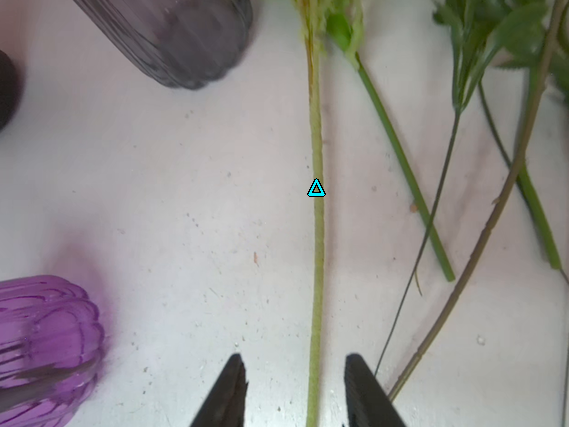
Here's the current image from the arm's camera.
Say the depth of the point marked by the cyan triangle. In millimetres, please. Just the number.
201
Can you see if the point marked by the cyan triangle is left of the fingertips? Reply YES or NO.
NO
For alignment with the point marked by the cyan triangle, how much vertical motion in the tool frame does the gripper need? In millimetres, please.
up 2
